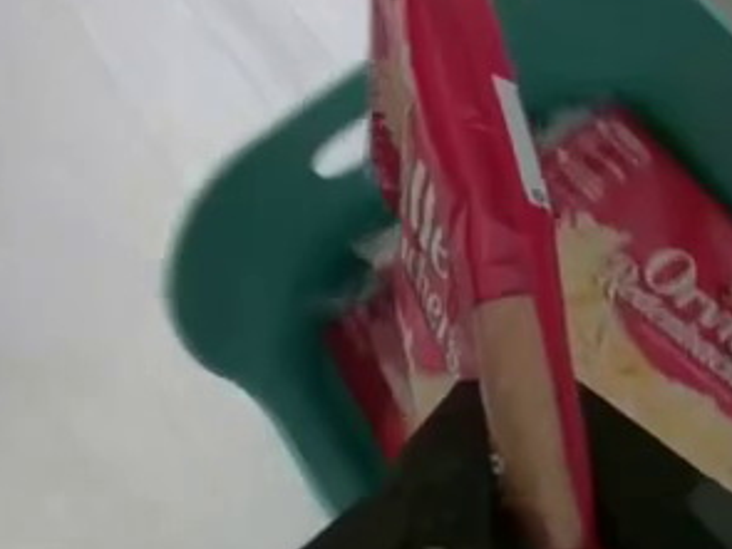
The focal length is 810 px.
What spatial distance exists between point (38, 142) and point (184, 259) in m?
0.206

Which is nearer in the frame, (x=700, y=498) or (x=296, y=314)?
(x=700, y=498)

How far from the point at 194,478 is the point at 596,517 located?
0.961 feet

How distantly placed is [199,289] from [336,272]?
0.071 m

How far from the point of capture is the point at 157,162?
38.8 cm

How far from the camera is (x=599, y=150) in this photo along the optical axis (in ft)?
0.846

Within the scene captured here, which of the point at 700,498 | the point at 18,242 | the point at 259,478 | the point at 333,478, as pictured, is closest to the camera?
the point at 700,498

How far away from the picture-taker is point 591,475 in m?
0.075

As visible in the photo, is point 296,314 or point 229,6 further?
point 229,6

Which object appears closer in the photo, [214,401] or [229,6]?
[214,401]

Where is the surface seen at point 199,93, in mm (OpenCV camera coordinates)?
(-79, -87, 394)

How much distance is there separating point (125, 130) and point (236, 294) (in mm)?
170

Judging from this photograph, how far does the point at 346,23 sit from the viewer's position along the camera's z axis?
1.266 feet

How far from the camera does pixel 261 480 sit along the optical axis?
13.22 inches

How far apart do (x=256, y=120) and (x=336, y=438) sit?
0.528 ft

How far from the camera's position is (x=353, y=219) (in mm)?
289

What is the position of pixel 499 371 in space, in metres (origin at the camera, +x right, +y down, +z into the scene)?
(0.013, 0.010, 0.079)

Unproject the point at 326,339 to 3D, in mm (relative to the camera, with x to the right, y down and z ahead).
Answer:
(-15, 26, 321)

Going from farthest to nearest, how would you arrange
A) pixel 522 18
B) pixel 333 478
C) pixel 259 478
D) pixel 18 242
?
pixel 18 242 > pixel 259 478 > pixel 333 478 > pixel 522 18

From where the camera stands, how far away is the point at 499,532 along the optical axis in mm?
77

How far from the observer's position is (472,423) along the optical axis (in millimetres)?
87

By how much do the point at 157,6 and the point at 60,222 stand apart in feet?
0.391

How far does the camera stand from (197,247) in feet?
0.798
